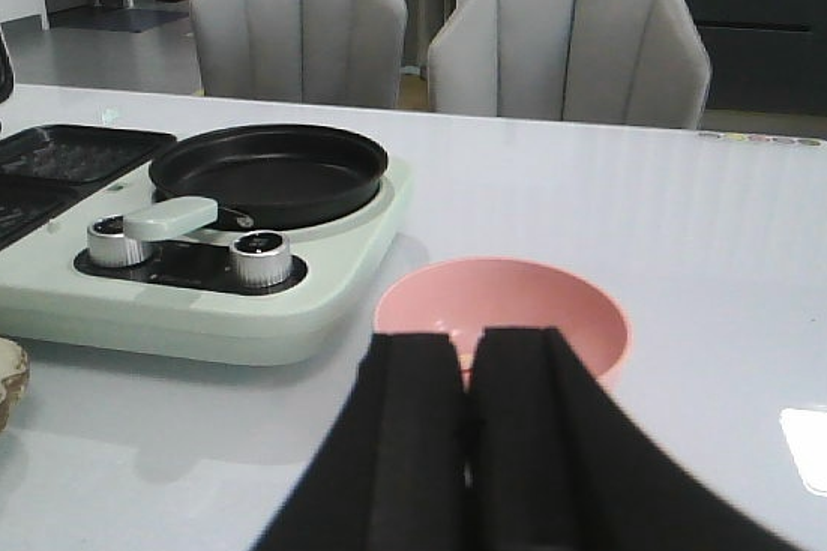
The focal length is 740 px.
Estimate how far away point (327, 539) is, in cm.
7.0
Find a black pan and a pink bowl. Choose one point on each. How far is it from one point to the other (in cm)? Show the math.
Black pan: pixel (284, 174), depth ~ 56.4 cm
Pink bowl: pixel (458, 298), depth ~ 42.9 cm
Gap across the image ~ 15.0 cm
Depth gap = 56.4 - 42.9 = 13.5 cm
Total distance = sqrt(gap across the image**2 + depth gap**2) = sqrt(15.0**2 + 13.5**2) = 20.2 cm
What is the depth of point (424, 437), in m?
0.09
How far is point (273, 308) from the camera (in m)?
0.38
